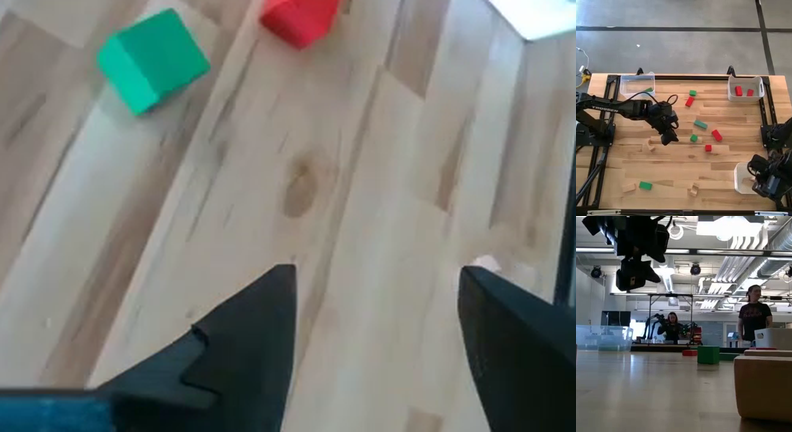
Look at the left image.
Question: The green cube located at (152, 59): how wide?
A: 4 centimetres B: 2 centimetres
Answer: A

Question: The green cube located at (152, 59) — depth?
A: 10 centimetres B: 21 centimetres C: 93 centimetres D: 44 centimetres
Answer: B

